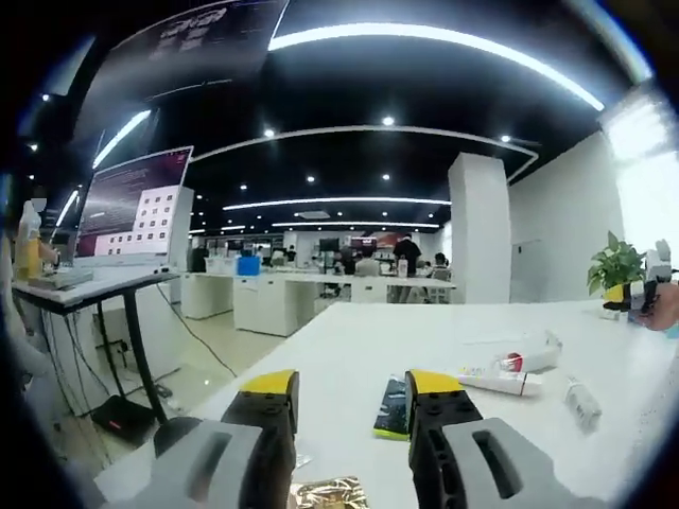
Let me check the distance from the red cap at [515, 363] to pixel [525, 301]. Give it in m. 3.31 m
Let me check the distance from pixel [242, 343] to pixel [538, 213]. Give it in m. 4.29 m
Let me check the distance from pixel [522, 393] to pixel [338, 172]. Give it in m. 4.17 m
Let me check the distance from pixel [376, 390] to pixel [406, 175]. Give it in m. 4.09 m
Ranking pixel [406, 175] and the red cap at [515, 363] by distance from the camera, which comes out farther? pixel [406, 175]
